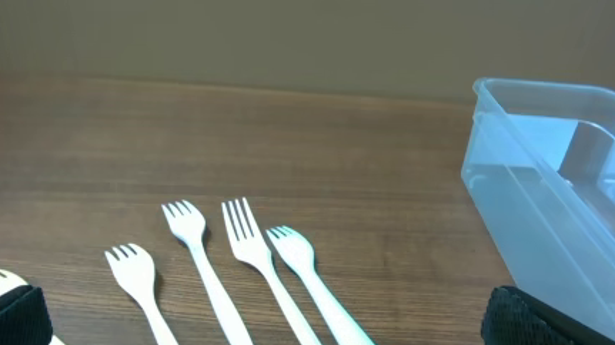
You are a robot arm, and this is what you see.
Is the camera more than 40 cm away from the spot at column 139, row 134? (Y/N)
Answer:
Y
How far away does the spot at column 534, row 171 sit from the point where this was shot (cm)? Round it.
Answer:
33
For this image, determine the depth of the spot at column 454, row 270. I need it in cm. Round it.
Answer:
36
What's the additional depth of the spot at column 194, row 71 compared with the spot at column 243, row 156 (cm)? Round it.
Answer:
14
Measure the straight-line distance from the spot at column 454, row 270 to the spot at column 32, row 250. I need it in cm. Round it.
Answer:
32
